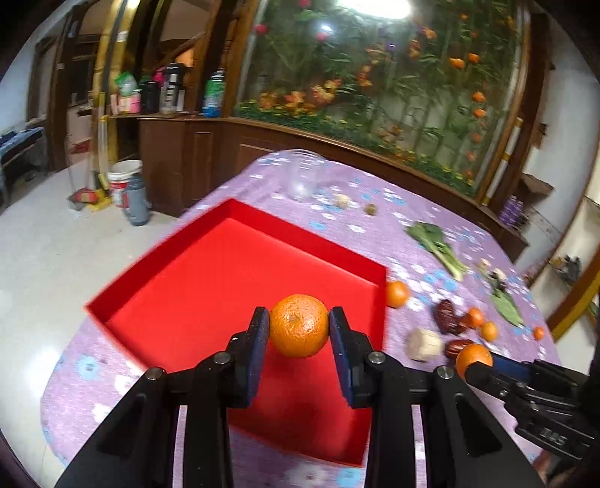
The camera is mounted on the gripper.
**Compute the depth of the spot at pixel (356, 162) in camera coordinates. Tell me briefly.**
Close to 125.8 cm.

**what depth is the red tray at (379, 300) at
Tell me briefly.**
I'd estimate 25.5 cm.

